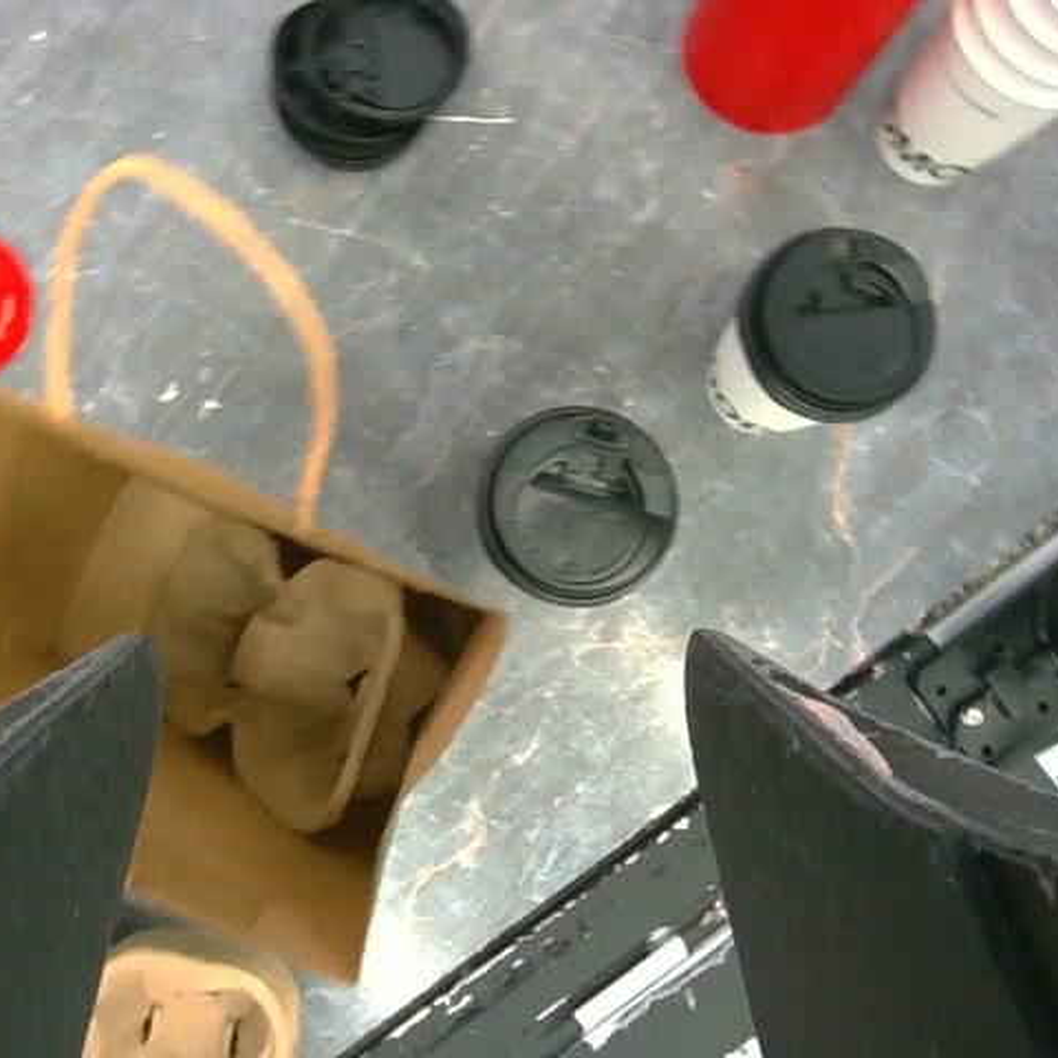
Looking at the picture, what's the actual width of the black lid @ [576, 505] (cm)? 8.7 centimetres
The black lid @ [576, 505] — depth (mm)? It's roughly 417 millimetres from the lens.
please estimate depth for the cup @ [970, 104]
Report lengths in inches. About 18.4 inches.
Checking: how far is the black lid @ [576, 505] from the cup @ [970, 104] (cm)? About 29.1 centimetres apart.
